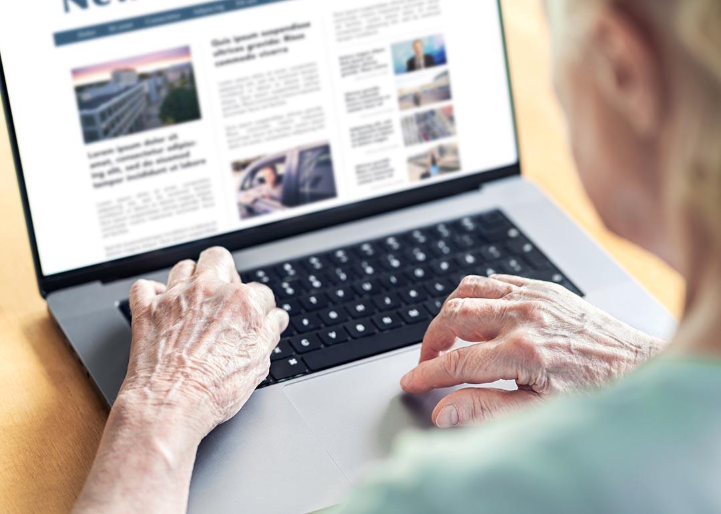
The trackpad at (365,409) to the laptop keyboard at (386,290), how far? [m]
0.106 meters.
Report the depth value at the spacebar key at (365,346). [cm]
84.6 centimeters.
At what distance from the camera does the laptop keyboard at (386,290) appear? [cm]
88.8 centimeters.
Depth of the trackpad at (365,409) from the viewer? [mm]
805 millimeters.
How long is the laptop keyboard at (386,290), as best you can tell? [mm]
254 millimeters.
